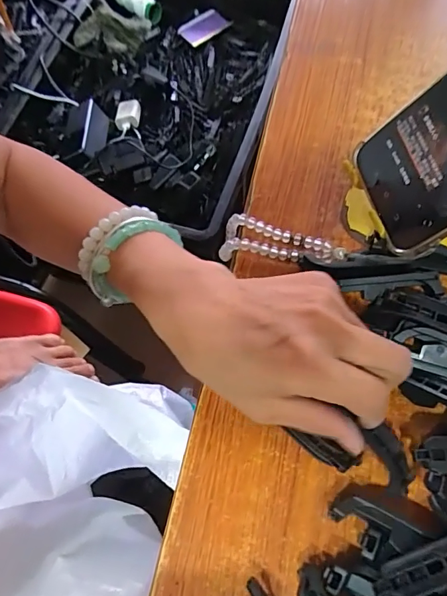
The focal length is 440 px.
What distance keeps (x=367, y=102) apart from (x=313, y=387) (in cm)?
27.7

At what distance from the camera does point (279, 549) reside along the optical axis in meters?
0.226

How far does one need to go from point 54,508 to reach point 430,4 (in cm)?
61.4

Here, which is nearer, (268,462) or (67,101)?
(268,462)

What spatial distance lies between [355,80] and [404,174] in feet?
0.524

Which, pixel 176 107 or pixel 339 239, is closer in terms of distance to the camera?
pixel 339 239

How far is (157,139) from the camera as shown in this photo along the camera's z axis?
81.1cm

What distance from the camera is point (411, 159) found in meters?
0.256

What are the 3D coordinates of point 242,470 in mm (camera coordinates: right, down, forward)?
(11, 100, 244)

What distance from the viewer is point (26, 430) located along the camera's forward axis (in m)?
0.391

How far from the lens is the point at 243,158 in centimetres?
71.2

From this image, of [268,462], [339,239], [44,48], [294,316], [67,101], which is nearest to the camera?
[294,316]

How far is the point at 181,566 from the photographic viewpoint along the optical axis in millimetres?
225

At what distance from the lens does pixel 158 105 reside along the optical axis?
84.3 cm

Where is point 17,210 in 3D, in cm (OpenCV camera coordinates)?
(-13.9, -5.8, 30.4)

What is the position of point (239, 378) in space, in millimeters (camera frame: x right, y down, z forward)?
(8, 38, 198)

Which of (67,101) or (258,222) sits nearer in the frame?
(258,222)

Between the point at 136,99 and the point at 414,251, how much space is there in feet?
2.397

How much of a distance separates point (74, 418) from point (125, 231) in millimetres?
233

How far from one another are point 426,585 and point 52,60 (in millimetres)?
999

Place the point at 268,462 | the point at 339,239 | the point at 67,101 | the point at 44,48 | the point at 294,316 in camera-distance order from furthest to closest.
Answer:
the point at 44,48
the point at 67,101
the point at 339,239
the point at 268,462
the point at 294,316

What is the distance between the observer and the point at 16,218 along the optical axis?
12.17 inches

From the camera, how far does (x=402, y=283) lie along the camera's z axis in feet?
0.898
